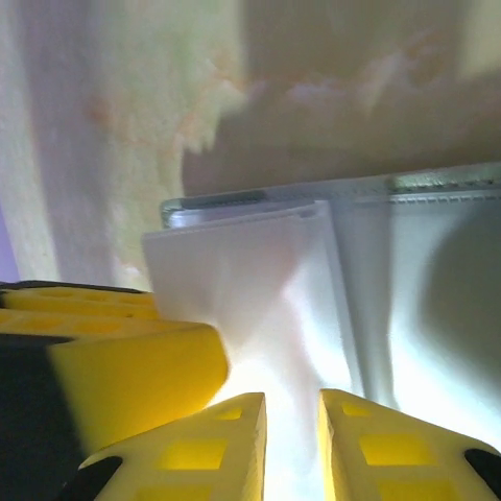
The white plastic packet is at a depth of 10.2 centimeters.
